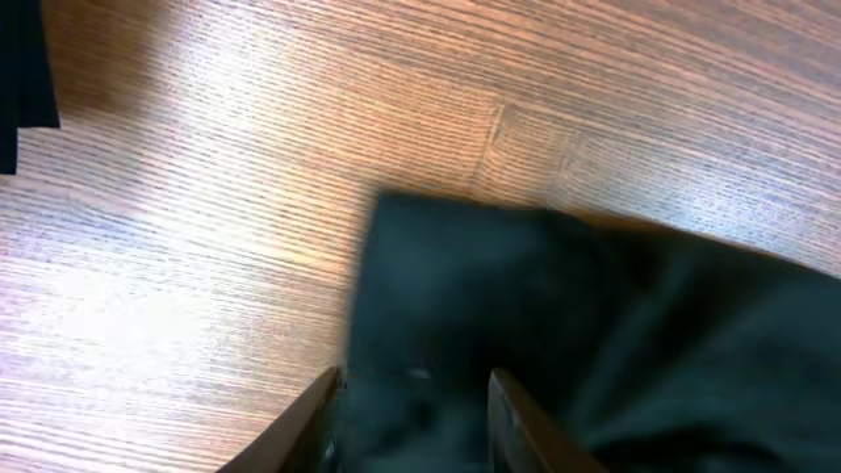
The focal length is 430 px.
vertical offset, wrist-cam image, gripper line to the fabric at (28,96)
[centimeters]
5.2 centimetres up
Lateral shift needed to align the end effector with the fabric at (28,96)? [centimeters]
13.4 centimetres left
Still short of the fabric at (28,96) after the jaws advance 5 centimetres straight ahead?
yes
